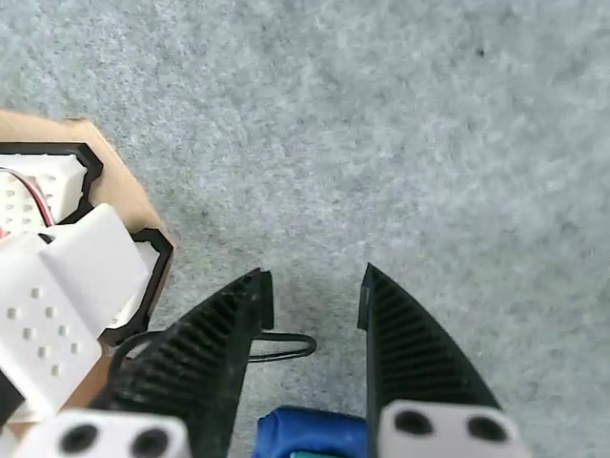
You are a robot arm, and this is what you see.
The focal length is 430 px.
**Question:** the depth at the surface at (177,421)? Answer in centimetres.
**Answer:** Around 7.8 centimetres.

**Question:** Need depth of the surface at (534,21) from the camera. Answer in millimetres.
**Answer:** About 147 millimetres from the camera.

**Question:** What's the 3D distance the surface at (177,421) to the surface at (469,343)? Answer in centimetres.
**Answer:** Just about 18.2 centimetres.

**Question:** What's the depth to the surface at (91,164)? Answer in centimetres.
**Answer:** Looks like 20.7 centimetres.

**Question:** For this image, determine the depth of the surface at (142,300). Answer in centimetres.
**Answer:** Approximately 23.8 centimetres.

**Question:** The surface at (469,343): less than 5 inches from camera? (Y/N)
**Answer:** N

